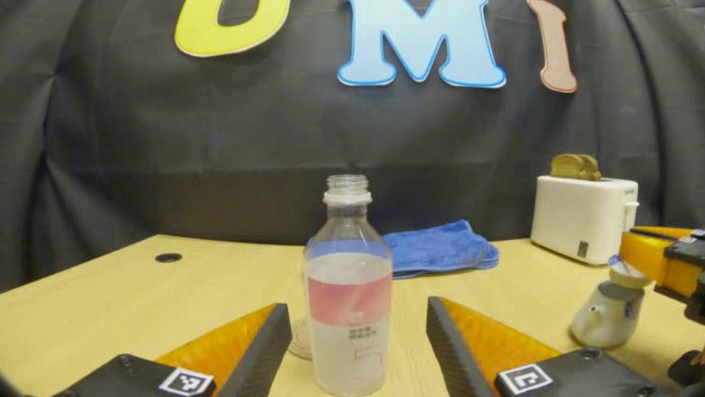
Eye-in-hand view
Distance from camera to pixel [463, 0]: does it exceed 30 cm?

yes

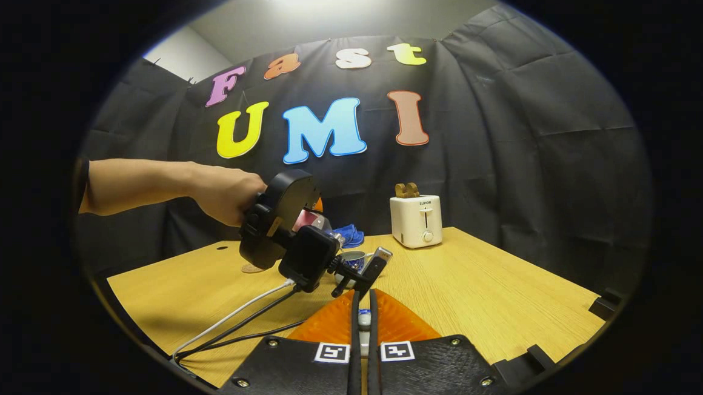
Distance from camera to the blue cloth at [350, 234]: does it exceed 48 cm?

yes

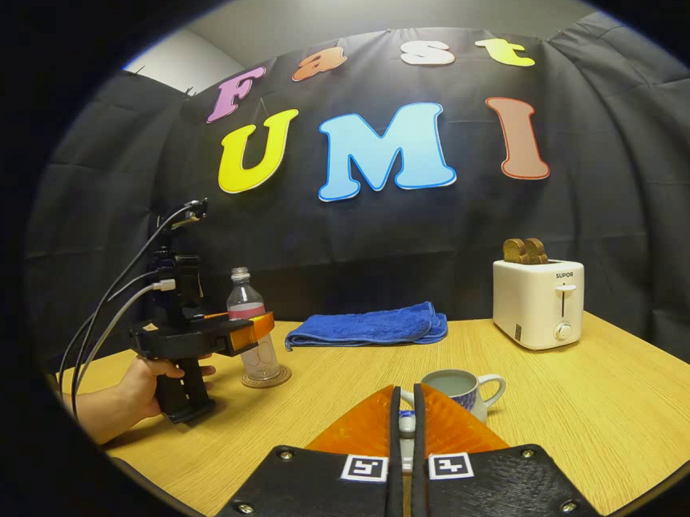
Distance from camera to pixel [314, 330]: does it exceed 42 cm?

yes

